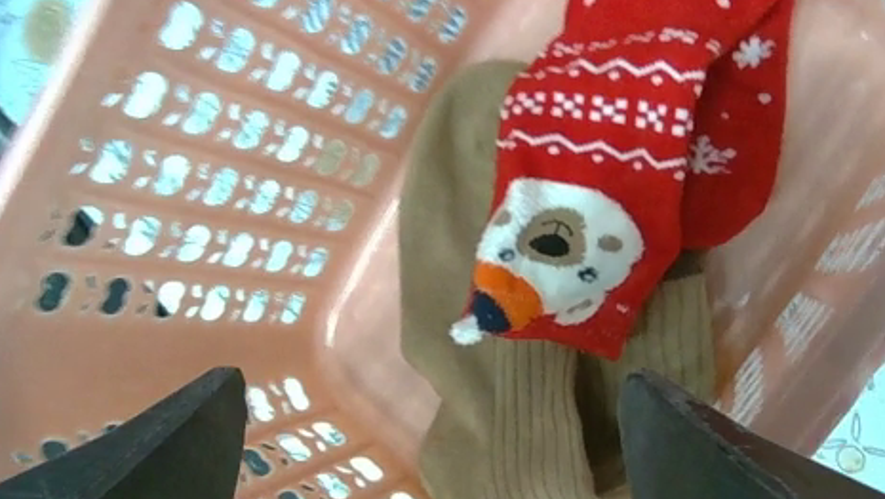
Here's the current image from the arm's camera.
[request] To get to the pink basket near [252, 162], does the olive-brown sock near [516, 429] need to travel up or down in the frame?
[reply] up
[request] What lateral direction in this image must the olive-brown sock near [516, 429] travel to become aligned with the gripper?
[reply] left
[request] Tell me: left or right, which way does the red sock near [630, 143] have to move in this photo to be in line with the gripper?
[reply] left
[request] Tell me: left or right, which way does the pink basket near [252, 162] have to move in this photo to be in line with the gripper?
[reply] right
[request] in the picture, is the red sock near [630, 143] down or up relative to the olive-brown sock near [516, 429]?
[reply] up
